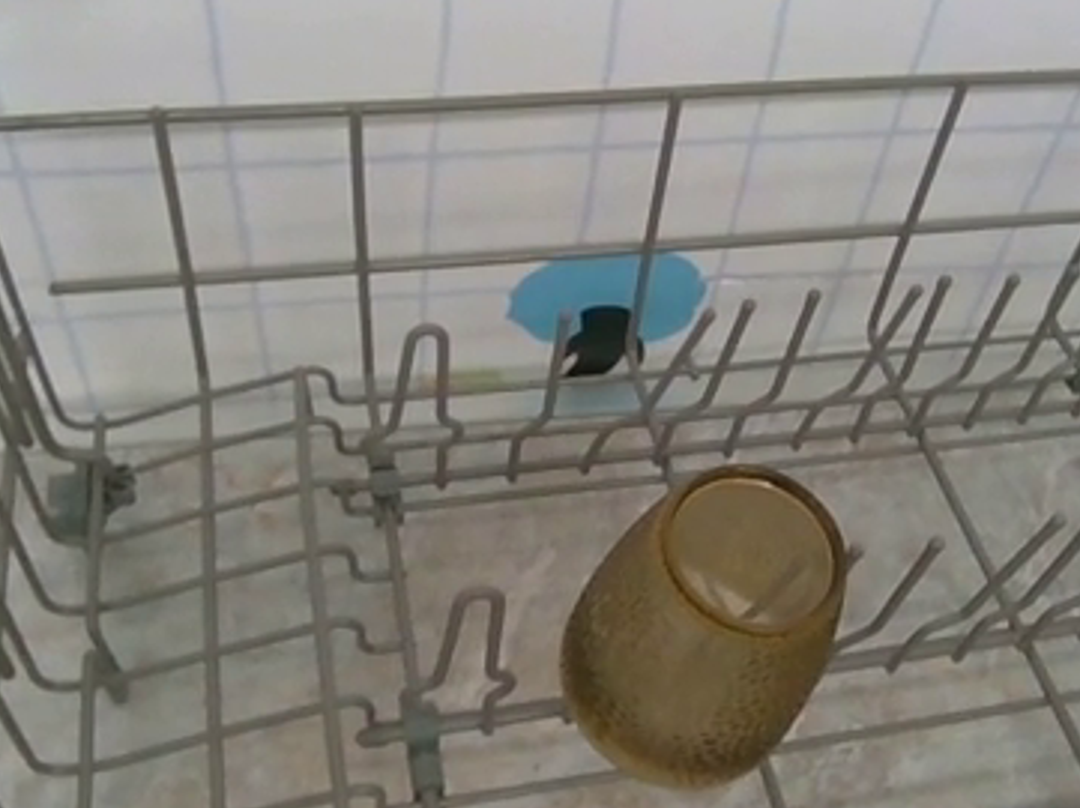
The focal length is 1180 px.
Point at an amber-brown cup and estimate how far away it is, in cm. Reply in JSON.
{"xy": [701, 629], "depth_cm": 29.7}
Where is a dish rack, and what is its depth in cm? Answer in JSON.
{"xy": [228, 626], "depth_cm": 43.7}
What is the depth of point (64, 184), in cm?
44.1
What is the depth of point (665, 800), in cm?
40.7
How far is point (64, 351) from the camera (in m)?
0.50
